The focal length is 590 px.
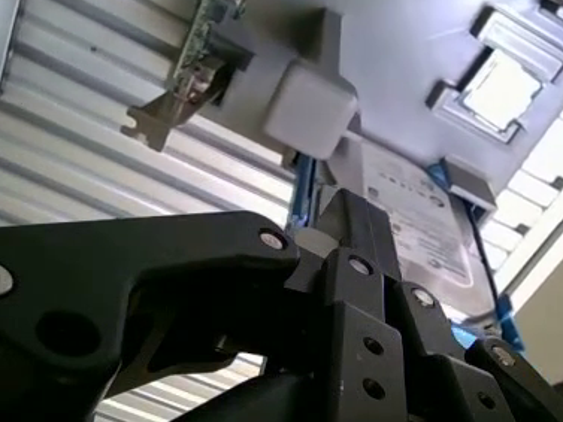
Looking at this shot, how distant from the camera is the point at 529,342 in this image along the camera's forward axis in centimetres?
141.7

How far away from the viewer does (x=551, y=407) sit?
101 mm

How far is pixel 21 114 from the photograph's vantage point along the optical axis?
38.2 centimetres

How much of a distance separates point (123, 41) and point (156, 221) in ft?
0.934

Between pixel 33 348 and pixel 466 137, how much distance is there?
0.328 metres

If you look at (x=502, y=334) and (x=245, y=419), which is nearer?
(x=245, y=419)

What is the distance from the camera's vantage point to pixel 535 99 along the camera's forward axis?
340 mm

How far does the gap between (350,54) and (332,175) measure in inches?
3.31

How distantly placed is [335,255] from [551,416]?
0.050 meters

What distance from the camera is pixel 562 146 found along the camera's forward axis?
36.2 centimetres

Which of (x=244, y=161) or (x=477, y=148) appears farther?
(x=244, y=161)

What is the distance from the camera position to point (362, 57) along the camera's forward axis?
339 mm

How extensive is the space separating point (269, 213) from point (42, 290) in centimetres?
32.9

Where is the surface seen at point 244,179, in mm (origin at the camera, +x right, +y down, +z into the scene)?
(-24, -20, 392)

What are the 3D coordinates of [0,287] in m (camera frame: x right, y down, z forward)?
(-0.033, 0.009, 0.072)

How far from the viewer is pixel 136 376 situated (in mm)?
92

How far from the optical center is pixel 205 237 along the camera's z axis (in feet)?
0.333

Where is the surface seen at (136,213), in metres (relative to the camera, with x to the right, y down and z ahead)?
(-0.097, 0.003, 0.410)

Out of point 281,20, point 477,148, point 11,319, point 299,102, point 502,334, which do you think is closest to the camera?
point 11,319

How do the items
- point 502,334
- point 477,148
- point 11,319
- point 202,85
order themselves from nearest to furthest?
point 11,319, point 502,334, point 202,85, point 477,148

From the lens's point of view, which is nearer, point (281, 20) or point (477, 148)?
point (281, 20)

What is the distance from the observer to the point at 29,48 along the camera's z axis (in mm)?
362
